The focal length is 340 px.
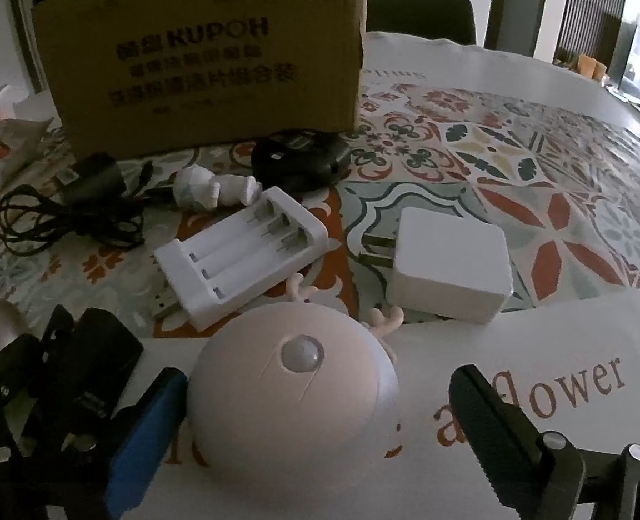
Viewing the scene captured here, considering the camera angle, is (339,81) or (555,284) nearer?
(555,284)

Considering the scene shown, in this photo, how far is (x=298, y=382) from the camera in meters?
0.09

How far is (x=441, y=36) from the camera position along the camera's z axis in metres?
0.65

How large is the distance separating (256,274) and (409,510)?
0.12 metres

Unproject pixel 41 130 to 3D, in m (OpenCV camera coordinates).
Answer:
(-0.303, -0.146, 0.262)

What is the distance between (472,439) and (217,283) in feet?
0.38

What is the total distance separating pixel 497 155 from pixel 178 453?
0.29 m

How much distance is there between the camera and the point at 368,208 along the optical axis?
192 millimetres

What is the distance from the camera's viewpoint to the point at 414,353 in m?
0.14

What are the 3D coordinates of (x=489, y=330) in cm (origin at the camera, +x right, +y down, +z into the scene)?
(7.7, 3.2, 14.0)

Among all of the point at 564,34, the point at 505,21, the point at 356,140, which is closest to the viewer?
the point at 356,140

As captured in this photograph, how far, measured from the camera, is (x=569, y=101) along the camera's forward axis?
38.4 centimetres

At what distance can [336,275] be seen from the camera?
16.1 cm

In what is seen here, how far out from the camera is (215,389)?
9.5cm

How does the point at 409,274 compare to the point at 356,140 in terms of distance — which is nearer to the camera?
the point at 409,274

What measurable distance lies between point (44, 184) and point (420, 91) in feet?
1.25

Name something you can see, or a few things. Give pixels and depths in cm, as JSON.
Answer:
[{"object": "white dome light", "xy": [294, 386], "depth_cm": 9.2}, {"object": "cardboard box", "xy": [208, 48], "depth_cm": 17.8}]

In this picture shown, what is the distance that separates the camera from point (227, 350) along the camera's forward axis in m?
0.10
